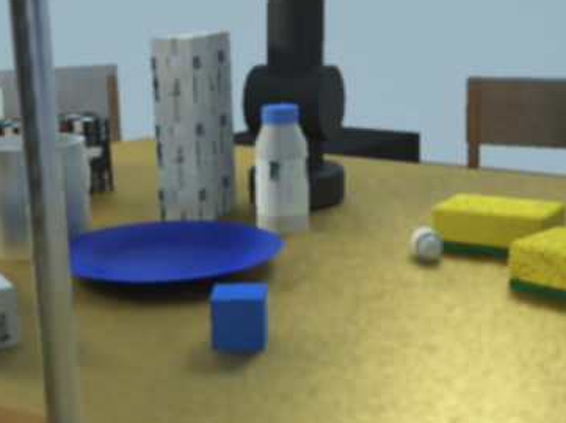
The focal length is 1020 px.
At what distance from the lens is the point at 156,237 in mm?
819

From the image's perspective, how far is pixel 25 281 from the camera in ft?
2.414

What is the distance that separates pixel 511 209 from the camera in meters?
0.776

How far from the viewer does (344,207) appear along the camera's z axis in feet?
3.099

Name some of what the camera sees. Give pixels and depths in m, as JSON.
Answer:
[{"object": "sponge", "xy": [493, 221], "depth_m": 0.766}, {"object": "block", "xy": [239, 317], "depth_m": 0.583}, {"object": "box", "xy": [193, 124], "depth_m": 0.856}]

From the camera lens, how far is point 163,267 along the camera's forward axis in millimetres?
749

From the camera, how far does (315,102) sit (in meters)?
0.908

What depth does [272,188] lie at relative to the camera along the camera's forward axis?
0.846 metres
